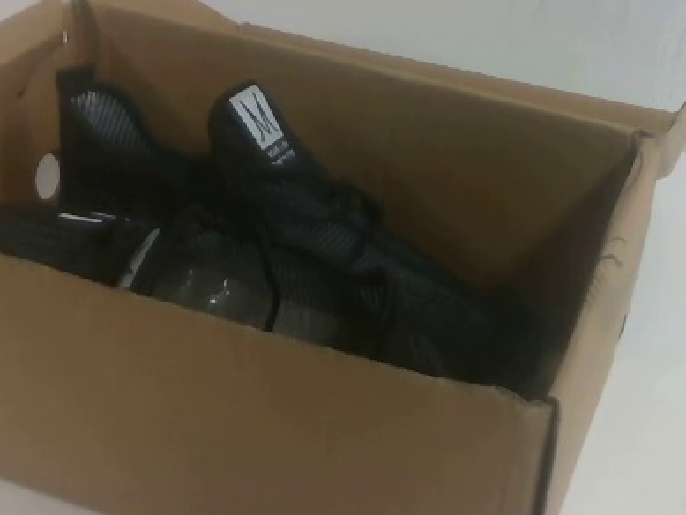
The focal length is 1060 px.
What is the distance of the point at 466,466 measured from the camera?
341 mm

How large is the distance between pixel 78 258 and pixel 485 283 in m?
0.213

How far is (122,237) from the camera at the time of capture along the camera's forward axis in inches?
18.11

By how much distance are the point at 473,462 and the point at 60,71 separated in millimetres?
317

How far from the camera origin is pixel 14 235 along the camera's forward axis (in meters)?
0.475

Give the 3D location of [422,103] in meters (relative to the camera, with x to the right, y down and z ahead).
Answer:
(0.039, -0.076, 0.523)

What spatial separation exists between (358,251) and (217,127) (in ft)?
0.289

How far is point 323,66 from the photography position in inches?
21.14

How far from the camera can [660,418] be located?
19.57 inches

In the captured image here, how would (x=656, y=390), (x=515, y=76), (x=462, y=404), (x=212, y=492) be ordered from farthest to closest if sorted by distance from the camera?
(x=515, y=76)
(x=656, y=390)
(x=212, y=492)
(x=462, y=404)

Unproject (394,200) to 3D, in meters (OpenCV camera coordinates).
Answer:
(0.027, -0.030, 0.558)

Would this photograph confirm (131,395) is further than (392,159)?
No

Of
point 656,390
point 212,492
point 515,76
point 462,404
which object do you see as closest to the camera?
point 462,404

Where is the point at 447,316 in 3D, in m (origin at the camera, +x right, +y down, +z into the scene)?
(0.047, 0.027, 0.477)

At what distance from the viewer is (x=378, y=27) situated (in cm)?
79.9

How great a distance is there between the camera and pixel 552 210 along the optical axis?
0.519 meters

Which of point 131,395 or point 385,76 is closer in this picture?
point 131,395

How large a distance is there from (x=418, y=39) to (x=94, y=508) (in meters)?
0.468

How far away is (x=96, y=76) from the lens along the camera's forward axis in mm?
575

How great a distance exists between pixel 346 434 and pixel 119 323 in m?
0.087

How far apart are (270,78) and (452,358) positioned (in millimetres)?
183

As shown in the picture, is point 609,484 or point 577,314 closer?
point 577,314

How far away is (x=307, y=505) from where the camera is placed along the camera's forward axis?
1.252ft
